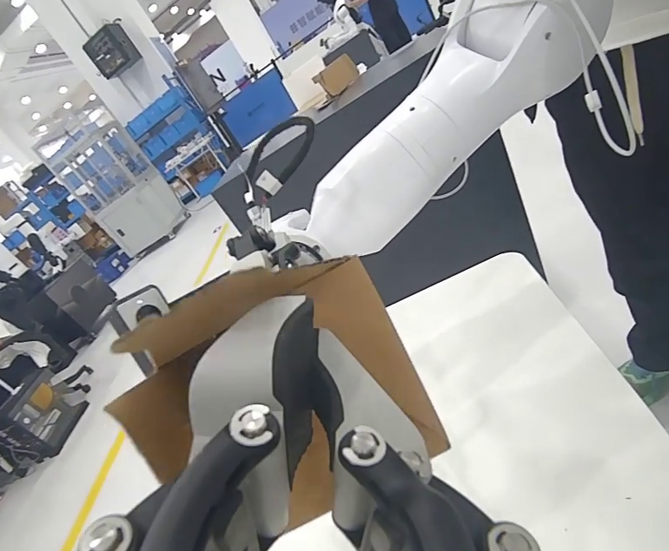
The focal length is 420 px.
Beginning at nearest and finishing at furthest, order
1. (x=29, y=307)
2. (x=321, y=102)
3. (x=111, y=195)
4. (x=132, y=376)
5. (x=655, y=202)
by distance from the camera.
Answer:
(x=655, y=202) < (x=321, y=102) < (x=132, y=376) < (x=29, y=307) < (x=111, y=195)

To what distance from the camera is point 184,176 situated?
602.6 centimetres

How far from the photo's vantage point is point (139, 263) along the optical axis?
18.983 ft

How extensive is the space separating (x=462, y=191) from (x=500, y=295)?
25.68 inches

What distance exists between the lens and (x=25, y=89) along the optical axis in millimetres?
6184

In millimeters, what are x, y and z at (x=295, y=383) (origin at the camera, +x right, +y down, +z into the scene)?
(-10, 29, 108)

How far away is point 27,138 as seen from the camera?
6252 millimetres

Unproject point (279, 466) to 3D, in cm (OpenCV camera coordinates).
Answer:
(-1.2, 4.0, 8.3)

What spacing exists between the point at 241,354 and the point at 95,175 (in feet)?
20.407

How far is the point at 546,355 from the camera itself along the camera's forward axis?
0.464m

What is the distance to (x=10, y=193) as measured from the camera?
5253mm

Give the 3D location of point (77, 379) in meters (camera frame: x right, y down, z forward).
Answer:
(-2.227, 0.884, 3.338)

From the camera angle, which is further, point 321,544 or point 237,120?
point 237,120

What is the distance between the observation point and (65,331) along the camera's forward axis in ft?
12.833

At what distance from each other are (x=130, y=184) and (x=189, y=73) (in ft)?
5.742

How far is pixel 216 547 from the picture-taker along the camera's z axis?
2.65 inches

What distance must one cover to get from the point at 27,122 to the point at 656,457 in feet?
26.734

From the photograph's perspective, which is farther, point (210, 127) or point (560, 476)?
point (210, 127)

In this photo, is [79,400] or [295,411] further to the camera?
[79,400]

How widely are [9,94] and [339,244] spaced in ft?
26.248

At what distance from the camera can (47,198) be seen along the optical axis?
5324mm

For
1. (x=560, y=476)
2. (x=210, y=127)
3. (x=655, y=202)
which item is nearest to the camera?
(x=560, y=476)

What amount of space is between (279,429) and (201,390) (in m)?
0.025
